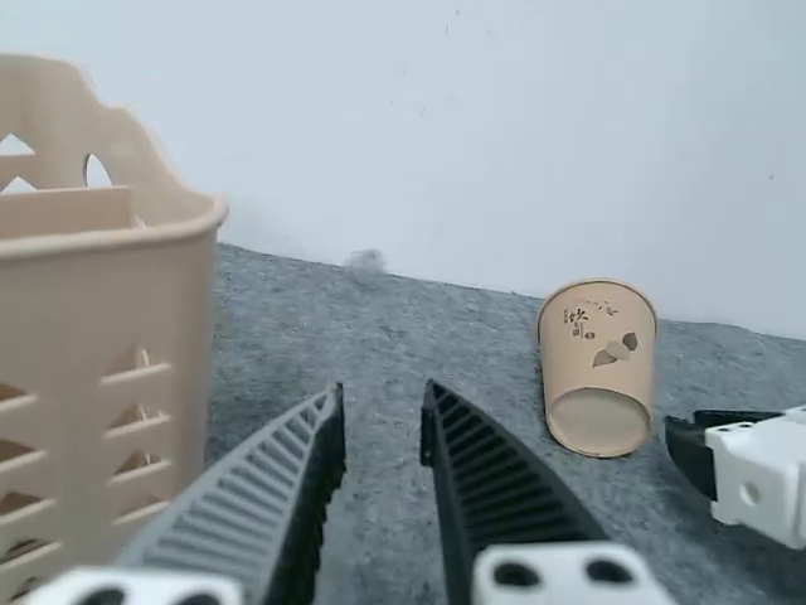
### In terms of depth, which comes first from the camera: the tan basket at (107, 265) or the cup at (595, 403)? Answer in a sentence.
That would be the tan basket.

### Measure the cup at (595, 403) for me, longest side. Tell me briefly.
around 8.5 cm

